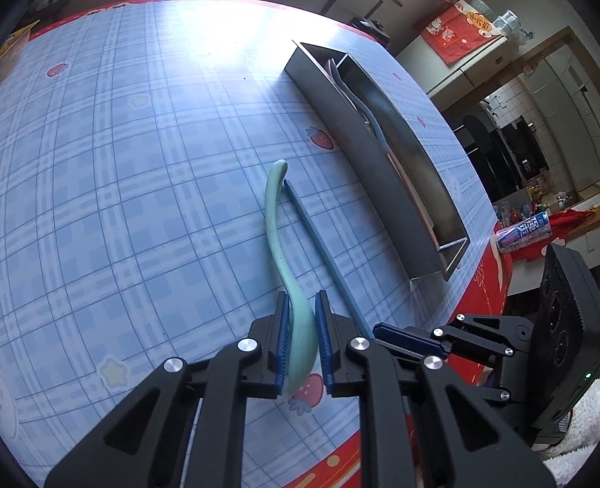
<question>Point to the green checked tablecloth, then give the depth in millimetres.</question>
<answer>I can't find the green checked tablecloth in this picture.</answer>
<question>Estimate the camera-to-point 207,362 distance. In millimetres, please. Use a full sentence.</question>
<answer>Point 207,362 lies at roughly 75 mm from the camera.</answer>
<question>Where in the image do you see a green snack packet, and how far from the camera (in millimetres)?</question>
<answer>I don't see the green snack packet anywhere in the frame.</answer>
